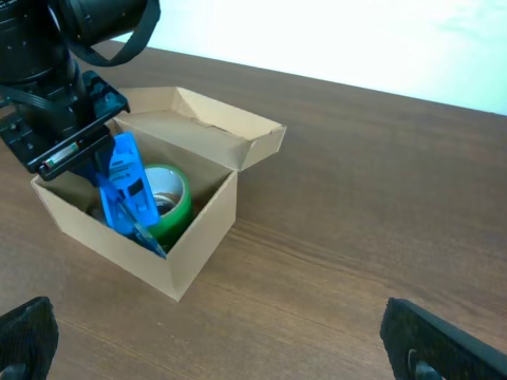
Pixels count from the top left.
How far should I advance the hand so its fingertips are level with the green tape roll in metres? Round it. About 0.32 metres
what's the side-to-side gap from the fingers to the green tape roll
I need it in metres. Round it. Left by 0.07 metres
